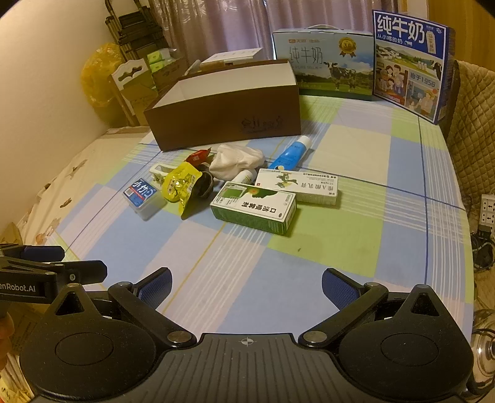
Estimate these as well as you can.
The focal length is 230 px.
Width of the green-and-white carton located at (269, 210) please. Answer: 6.2cm.
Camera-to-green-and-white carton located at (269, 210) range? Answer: 31.4cm.
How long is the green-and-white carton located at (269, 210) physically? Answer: 11.9cm.
